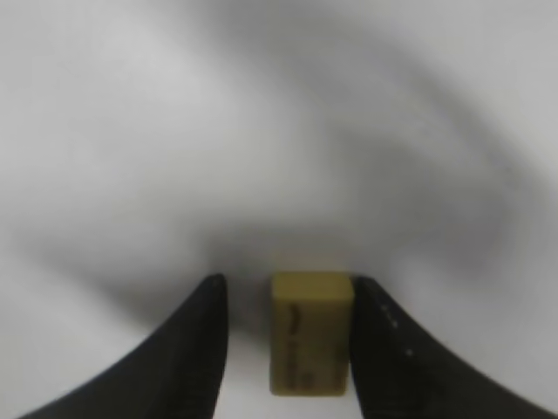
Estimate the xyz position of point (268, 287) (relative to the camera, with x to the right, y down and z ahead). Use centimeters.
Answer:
(-0.3, 2.5, 11.4)

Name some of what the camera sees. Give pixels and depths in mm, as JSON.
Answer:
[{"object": "yellow eraser", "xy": [309, 335], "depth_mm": 107}]

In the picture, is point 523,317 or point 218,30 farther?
point 523,317

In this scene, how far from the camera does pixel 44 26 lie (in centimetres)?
9.0

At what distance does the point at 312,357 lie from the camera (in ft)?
0.360

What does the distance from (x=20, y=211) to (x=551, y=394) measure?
15.7 centimetres

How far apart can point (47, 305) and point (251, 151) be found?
0.222 ft

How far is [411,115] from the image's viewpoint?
0.099 m

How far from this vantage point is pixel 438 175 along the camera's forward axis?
10.4 cm

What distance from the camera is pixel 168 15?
90 mm

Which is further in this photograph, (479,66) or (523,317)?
(523,317)

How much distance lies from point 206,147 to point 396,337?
0.058 m

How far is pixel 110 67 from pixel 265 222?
50 mm

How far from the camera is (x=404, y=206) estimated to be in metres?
0.107

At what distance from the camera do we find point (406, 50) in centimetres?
9.4

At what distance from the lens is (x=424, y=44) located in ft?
0.308

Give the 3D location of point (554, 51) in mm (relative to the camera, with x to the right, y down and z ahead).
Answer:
(61, -31, 95)
